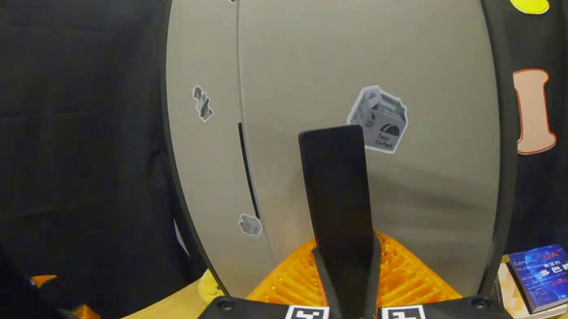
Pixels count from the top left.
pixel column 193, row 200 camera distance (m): 0.456
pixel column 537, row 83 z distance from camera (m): 0.522
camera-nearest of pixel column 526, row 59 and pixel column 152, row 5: pixel column 526, row 59
